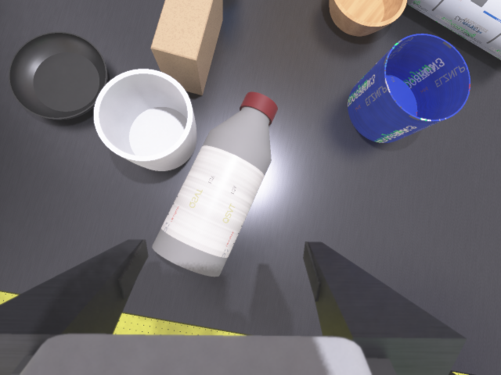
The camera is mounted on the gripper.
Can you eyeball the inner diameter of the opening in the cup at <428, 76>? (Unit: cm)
7.0
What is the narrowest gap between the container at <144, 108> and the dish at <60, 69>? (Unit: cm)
2.5
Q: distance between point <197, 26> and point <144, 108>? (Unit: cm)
8.6
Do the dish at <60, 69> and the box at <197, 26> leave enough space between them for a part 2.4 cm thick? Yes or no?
Yes
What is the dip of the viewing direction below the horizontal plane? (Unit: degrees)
82
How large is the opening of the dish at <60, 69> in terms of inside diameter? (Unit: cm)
7.7
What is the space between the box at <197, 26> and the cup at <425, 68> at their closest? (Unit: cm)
13.9
